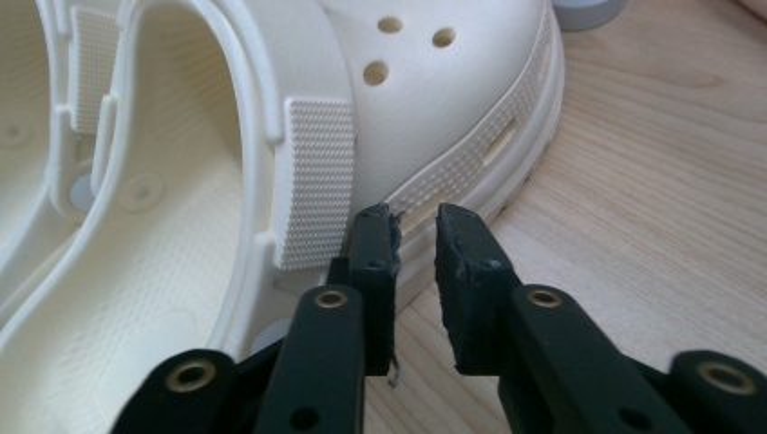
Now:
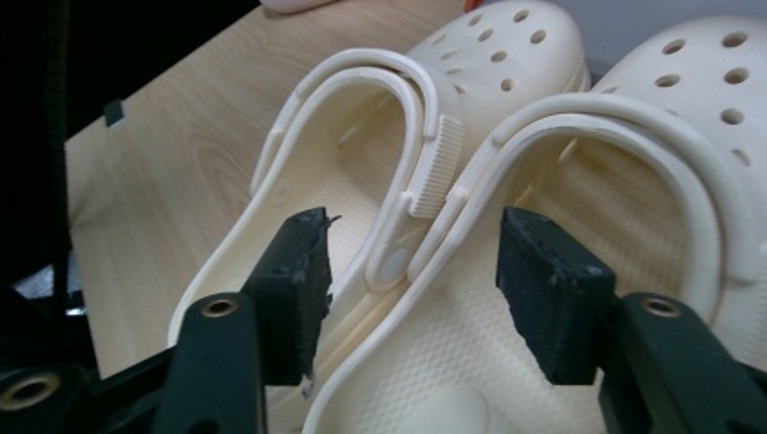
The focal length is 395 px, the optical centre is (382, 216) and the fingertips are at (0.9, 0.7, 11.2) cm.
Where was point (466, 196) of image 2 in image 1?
[115, 100]
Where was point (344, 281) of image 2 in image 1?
[31, 212]
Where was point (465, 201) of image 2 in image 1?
[115, 107]
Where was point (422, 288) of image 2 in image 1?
[101, 210]
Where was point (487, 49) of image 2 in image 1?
out of view
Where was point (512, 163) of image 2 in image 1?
[135, 53]
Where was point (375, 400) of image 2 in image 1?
[90, 336]
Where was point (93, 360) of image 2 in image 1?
out of view
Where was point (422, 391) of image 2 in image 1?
[139, 320]
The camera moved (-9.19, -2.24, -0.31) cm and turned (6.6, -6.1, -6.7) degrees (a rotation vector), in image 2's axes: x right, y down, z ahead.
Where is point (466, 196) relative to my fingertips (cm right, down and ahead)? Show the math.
In image 1: (115, 100)
Lens distortion: small
With the camera's turn undone = (115, 100) rotated by (-6.6, 6.1, 6.7) degrees = (190, 128)
Shift in x = 190 - 466 = -276 px
Pixels from centre = 190 - 382 = -192 px
Depth = (focal length · move right - pixels from centre · move ahead) / shift = (395 · (-9.19) - (-192) · (-0.31)) / (-276) = (-3630.05 - 59.52) / (-276) = -3689.57 / (-276) = 13.4 cm
Right of the camera = (x - centre x) · depth / focal length = (466 - 382) · 13.4 / 395 = 2.8 cm
Down from the camera = (y - centre y) · depth / focal length = (196 - 216) · 13.4 / 395 = -0.7 cm
From the fingertips = (right, down, depth) - fingertips = (2.8, -0.7, 13.4) - (0.9, 0.7, 11.2) = (1.9, -1.4, 2.2) cm
Between the fingers? no
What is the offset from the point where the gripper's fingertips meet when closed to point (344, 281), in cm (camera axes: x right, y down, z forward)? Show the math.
In image 1: (31, 212)
Lens distortion: small
With the camera's turn undone = (31, 212) rotated by (-6.6, 6.1, 6.7) degrees = (100, 221)
Shift in x = 100 - 344 = -244 px
Pixels from centre = 100 - 382 = -282 px
Depth = (focal length · move right - pixels from centre · move ahead) / shift = (395 · (-9.19) - (-282) · (-0.31)) / (-244) = (-3630.05 - 87.42) / (-244) = -3717.47 / (-244) = 15.2 cm
Right of the camera = (x - centre x) · depth / focal length = (344 - 382) · 15.2 / 395 = -1.5 cm
Down from the camera = (y - centre y) · depth / focal length = (281 - 216) · 15.2 / 395 = 2.5 cm
From the fingertips = (right, down, depth) - fingertips = (-1.5, 2.5, 15.2) - (0.9, 0.7, 11.2) = (-2.4, 1.8, 4.0) cm
Between the fingers? no
